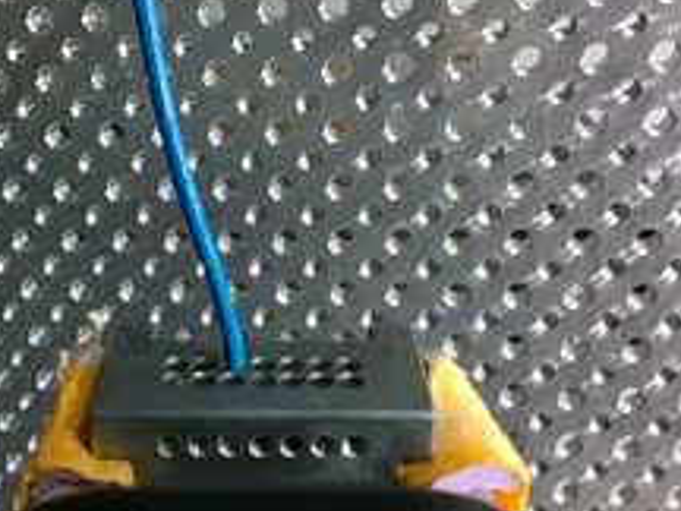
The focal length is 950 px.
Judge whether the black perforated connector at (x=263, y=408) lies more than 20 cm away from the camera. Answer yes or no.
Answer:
No.
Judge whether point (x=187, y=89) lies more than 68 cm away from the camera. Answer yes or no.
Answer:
No.
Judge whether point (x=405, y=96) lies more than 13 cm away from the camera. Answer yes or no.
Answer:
Yes.
